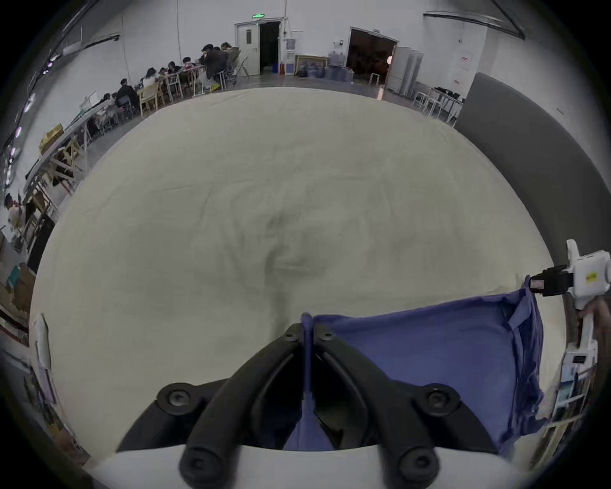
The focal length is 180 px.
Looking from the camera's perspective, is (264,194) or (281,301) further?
(264,194)

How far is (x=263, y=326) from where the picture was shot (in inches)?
6.59

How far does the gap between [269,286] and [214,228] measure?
11.3 centimetres

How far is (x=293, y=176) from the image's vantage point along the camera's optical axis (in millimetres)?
289

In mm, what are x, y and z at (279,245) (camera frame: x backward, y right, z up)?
(-218, -31, -1)

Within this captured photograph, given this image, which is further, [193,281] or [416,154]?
[416,154]

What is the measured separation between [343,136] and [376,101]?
2.175ft

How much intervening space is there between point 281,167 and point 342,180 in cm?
10.9

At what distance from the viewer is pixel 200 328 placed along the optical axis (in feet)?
0.52

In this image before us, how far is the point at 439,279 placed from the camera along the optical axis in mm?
207

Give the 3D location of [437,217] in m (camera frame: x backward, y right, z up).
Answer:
(-0.271, 0.238, 0.051)

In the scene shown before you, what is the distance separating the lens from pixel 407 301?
19.0 centimetres

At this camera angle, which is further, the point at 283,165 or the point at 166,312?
the point at 283,165

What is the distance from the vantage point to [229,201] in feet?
0.83

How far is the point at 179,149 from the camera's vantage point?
0.34 m

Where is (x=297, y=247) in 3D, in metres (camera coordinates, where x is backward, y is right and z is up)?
(-0.218, -0.010, -0.003)

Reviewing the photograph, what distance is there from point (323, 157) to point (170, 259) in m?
0.32

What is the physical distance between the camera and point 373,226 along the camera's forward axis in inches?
9.65

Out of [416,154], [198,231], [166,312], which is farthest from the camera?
[416,154]

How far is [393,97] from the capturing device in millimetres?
3556

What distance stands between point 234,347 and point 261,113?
603mm

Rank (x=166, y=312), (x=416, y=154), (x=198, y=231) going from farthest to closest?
(x=416, y=154)
(x=198, y=231)
(x=166, y=312)

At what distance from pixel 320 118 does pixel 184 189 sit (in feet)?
1.40
